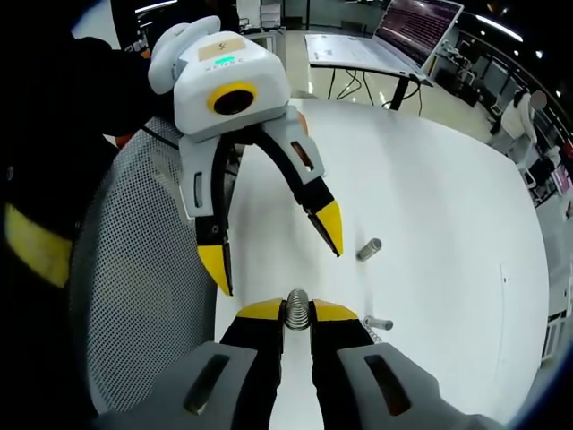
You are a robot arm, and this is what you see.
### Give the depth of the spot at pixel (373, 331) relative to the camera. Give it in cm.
20.0 cm

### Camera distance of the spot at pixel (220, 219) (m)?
0.136 m

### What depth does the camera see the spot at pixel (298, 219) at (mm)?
273 mm

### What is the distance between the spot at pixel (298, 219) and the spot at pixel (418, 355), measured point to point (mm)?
281 mm

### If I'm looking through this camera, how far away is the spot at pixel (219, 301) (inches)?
8.7 in

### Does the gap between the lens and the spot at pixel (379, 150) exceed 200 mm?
yes

